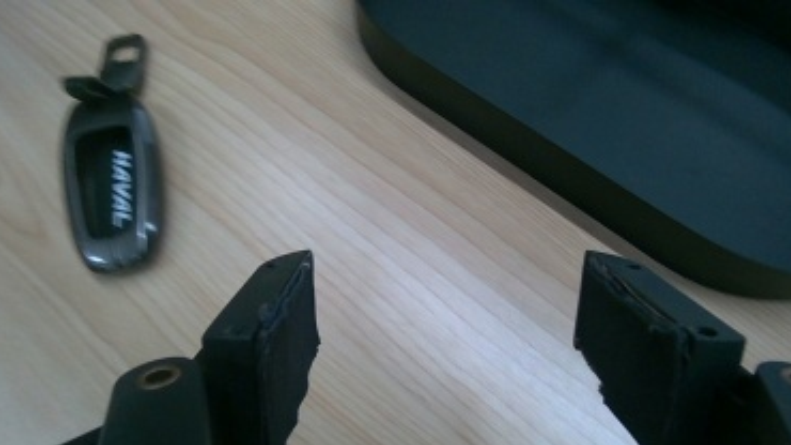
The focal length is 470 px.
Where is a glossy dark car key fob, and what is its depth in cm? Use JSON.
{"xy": [114, 185], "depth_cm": 20.1}
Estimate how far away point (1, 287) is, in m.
0.198
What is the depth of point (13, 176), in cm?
21.9
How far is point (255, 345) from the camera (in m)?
0.068
